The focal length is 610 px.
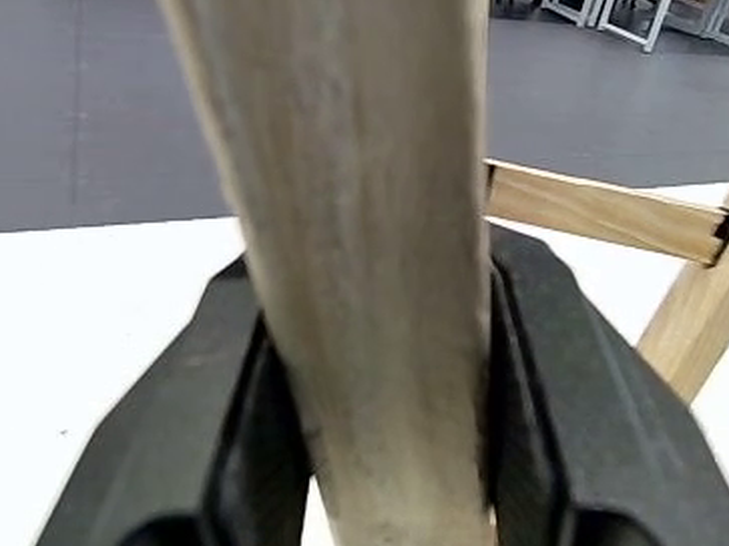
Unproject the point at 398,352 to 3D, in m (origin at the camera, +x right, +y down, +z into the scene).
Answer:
(0.004, 0.008, 0.065)

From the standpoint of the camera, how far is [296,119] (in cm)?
5.5

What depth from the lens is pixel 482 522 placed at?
8.1 cm

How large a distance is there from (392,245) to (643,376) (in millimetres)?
28

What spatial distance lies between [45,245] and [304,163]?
1.329ft

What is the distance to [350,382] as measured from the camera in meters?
0.07

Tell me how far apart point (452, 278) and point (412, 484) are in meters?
0.03

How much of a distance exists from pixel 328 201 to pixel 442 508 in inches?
1.79

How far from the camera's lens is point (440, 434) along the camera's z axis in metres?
0.07

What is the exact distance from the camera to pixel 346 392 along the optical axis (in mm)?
69

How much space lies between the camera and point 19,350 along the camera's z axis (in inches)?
13.37

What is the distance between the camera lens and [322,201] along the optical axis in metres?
0.06

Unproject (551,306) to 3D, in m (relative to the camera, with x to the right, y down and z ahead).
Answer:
(0.020, 0.004, 0.065)

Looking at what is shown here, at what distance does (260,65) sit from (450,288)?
0.090ft

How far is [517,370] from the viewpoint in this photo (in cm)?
6.0

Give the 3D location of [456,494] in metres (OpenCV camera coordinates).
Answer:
(0.012, 0.028, 0.078)

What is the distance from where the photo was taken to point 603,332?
62mm
